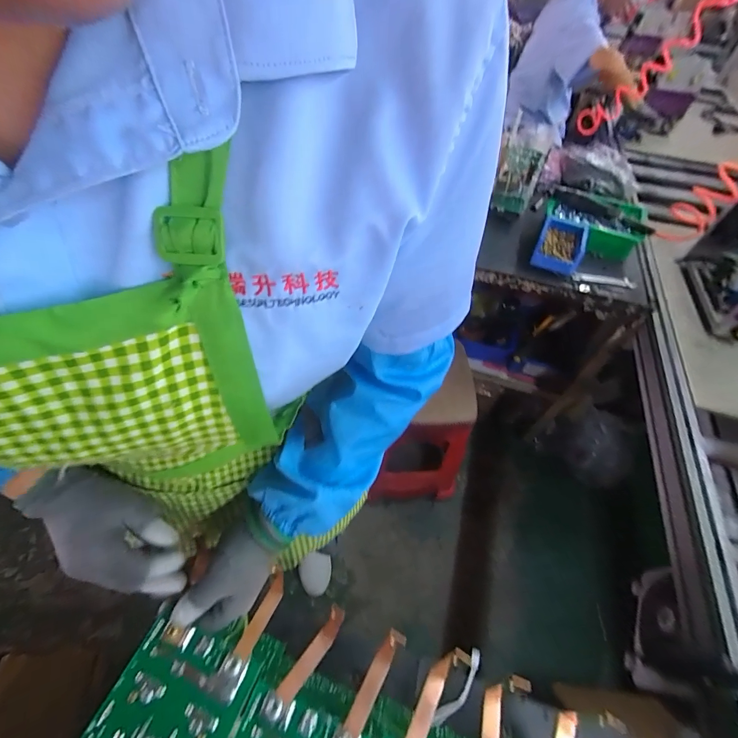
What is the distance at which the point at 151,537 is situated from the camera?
1.154 feet

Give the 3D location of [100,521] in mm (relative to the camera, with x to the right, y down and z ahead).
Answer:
(-248, 140, 335)

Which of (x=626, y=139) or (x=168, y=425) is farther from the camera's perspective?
(x=626, y=139)

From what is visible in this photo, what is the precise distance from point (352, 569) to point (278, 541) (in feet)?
3.00

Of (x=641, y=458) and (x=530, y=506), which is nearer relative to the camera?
(x=641, y=458)

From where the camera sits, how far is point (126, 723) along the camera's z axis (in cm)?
31.0

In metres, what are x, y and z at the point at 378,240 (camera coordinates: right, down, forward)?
(0.004, -0.059, 0.167)

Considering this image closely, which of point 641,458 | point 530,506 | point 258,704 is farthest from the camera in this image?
point 530,506

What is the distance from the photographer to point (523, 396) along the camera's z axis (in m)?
1.37

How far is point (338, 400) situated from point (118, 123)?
0.864ft

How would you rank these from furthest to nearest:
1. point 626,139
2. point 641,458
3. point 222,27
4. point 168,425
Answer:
point 626,139 > point 641,458 > point 168,425 > point 222,27

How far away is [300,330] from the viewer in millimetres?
190

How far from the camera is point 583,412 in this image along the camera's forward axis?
1.23 metres

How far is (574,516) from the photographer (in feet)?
4.04

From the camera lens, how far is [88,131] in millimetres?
118

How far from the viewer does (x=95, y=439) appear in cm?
19.3

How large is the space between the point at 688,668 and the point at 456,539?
60.8 centimetres

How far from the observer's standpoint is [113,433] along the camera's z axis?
19.3 cm

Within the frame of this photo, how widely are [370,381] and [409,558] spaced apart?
1016mm

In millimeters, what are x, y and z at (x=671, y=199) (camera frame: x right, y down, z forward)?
(1041, -586, 1252)

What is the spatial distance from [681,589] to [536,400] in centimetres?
78.0

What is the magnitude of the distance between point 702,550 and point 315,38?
79.2cm

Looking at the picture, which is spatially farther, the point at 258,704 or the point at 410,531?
the point at 410,531
